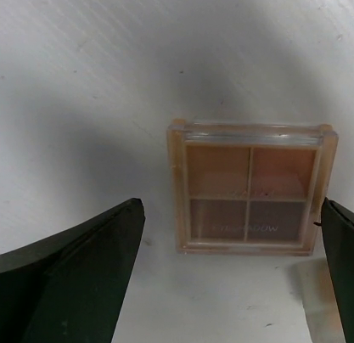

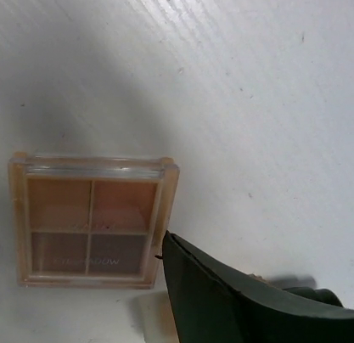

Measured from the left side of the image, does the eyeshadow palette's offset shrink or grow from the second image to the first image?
grow
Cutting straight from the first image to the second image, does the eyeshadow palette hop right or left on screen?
left
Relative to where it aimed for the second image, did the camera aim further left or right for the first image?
left
